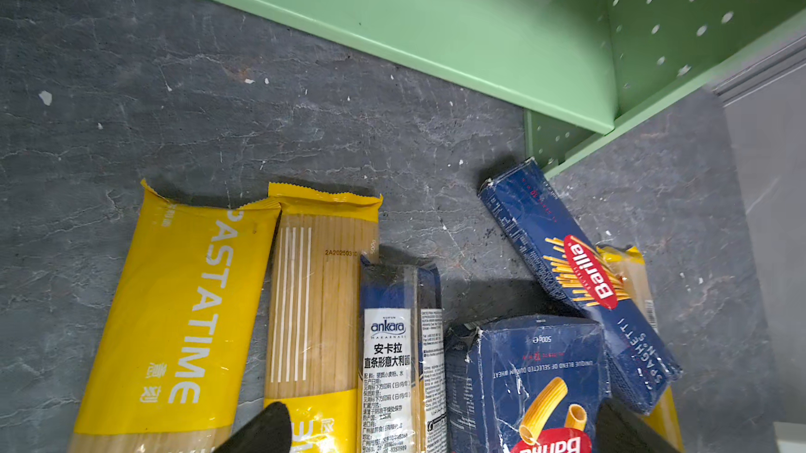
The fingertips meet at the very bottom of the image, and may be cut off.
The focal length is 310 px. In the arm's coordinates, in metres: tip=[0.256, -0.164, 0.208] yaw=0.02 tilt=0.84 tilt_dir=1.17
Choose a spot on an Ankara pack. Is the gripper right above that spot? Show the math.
Ankara pack: at (390, 366)
Spot straight below the gripper: (357, 375)
Offset right in the image ≈ 0.023 m
Offset up in the image ≈ 0.007 m
Image right, in the arm's axes = (cos(yaw), sin(yaw)) = (cos(0.02), sin(0.02)) = (1.000, 0.020)
Image up, in the arm's axes = (-sin(yaw), cos(yaw)) = (-0.020, 1.000)
Move = offset right × image right + offset up × image up = 0.023 × (1.000, 0.020) + 0.007 × (-0.020, 1.000) = (0.023, 0.007) m
Goal = tip + move = (0.256, -0.164) + (0.023, 0.007) = (0.279, -0.157) m
Length of the move = √(0.023² + 0.007²) = 0.024 m
Lined up (within 0.02 m)? 0.024 ≥ 0.02, so no
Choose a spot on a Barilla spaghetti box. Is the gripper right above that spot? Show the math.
Barilla spaghetti box: at (578, 278)
Spot straight below the gripper: (357, 375)
Offset right in the image ≈ 0.212 m
Offset up in the image ≈ 0.082 m
Image right, in the arm's axes = (cos(yaw), sin(yaw)) = (cos(0.02), sin(0.02)) = (1.000, 0.020)
Image up, in the arm's axes = (-sin(yaw), cos(yaw)) = (-0.020, 1.000)
Move = offset right × image right + offset up × image up = 0.212 × (1.000, 0.020) + 0.082 × (-0.020, 1.000) = (0.210, 0.086) m
Goal = tip + move = (0.256, -0.164) + (0.210, 0.086) = (0.466, -0.078) m
Length of the move = √(0.210² + 0.086²) = 0.227 m
Lined up (within 0.02 m)? 0.227 ≥ 0.02, so no
